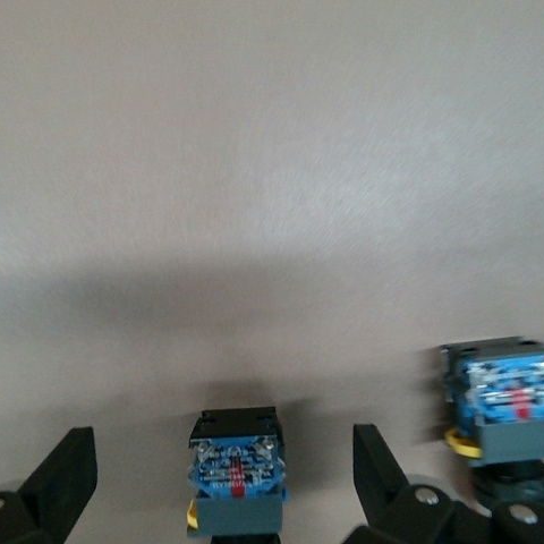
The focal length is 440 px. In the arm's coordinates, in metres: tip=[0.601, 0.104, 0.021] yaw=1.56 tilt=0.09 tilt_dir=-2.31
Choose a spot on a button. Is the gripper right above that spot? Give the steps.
Button: at (237, 476)
Spot straight below the gripper: (224, 433)
Offset right in the image: about 0.006 m
Offset up in the image: about -0.013 m
Image right, in the arm's axes = (cos(yaw), sin(yaw)) = (cos(1.56), sin(1.56)) = (0.011, 1.000)
Image up, in the arm's axes = (-sin(yaw), cos(yaw)) = (-1.000, 0.011)
Move = offset right * image right + offset up * image up = 0.006 * (0.011, 1.000) + (-0.013) * (-1.000, 0.011) = (0.013, 0.006) m
Target = tip + move = (0.601, 0.104) + (0.013, 0.006) = (0.614, 0.110) m
Distance to move = sqrt(0.013^2 + 0.006^2) = 0.014 m
Lined up (within 0.02 m)? 0.014 < 0.02, so yes
